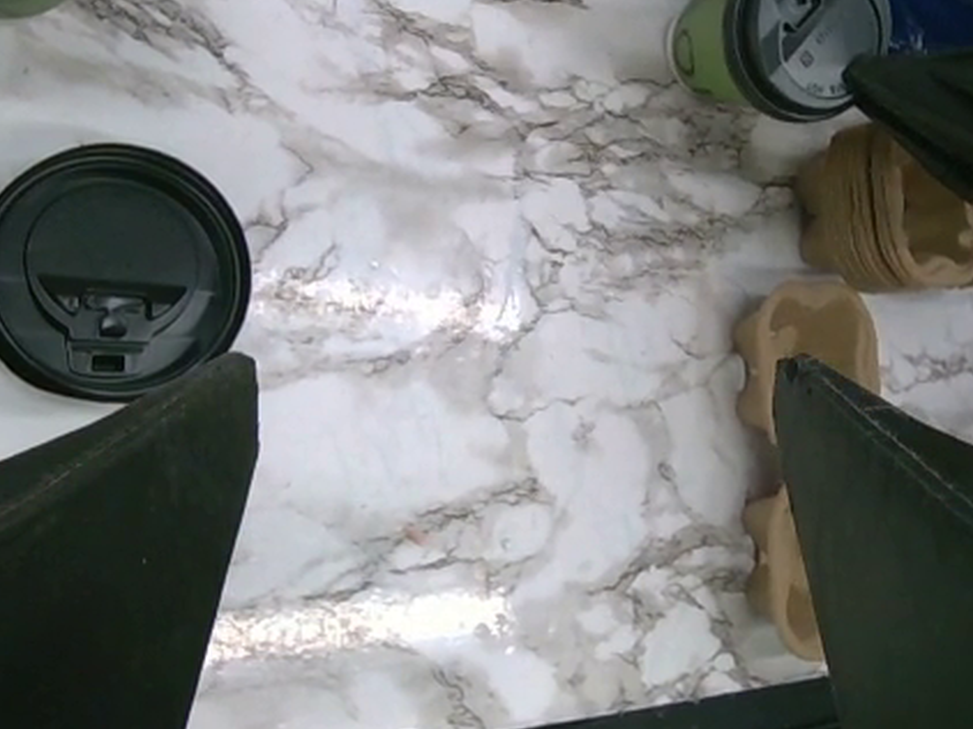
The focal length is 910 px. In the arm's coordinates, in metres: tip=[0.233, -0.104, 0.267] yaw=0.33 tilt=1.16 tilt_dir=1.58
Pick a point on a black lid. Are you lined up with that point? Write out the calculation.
Black lid: at (111, 266)
Going straight down, the gripper lands at: (155, 401)
Error right in the image ≈ -0.024 m
Error up in the image ≈ 0.047 m
Image right, in the arm's axes = (cos(yaw), sin(yaw)) = (cos(0.33), sin(0.33)) = (0.946, 0.324)
Image up, in the arm's axes = (-sin(yaw), cos(yaw)) = (-0.324, 0.946)
Move = error right × image right + error up × image up = -0.024 × (0.946, 0.324) + 0.047 × (-0.324, 0.946) = (-0.038, 0.037) m
Target = tip + move = (0.233, -0.104) + (-0.038, 0.037) = (0.195, -0.067) m
Distance to move = √((-0.038)² + 0.037²) = 0.053 m
Lined up (within 0.02 m)? 0.053 ≥ 0.02, so no
